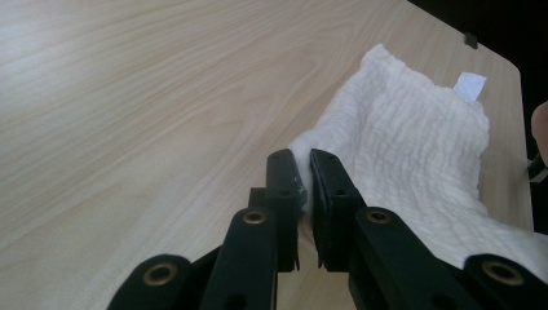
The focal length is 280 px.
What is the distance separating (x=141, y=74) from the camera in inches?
7.86

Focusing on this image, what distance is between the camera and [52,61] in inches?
7.22

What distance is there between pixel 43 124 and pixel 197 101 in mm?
89

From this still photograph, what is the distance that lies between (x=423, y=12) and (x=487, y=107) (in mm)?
217

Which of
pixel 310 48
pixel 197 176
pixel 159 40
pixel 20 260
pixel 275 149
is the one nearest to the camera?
pixel 20 260

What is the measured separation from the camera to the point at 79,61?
19.0cm

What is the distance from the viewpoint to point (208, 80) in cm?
21.6

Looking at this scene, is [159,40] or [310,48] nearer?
[159,40]

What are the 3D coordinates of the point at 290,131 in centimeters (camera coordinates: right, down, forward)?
(1.2, -1.8, 21.1)

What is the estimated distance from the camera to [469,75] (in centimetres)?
35.8

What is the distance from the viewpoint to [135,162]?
0.527ft

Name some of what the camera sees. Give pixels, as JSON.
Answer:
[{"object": "fabric", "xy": [414, 149]}]

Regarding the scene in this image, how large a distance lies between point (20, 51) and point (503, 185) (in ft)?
1.285

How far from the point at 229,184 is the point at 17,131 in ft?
0.385

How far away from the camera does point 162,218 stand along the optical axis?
14.8 centimetres

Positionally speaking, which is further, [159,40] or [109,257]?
[159,40]

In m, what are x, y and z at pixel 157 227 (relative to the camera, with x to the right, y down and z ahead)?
(-0.060, 0.038, 0.144)

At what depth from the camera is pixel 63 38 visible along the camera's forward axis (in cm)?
19.8
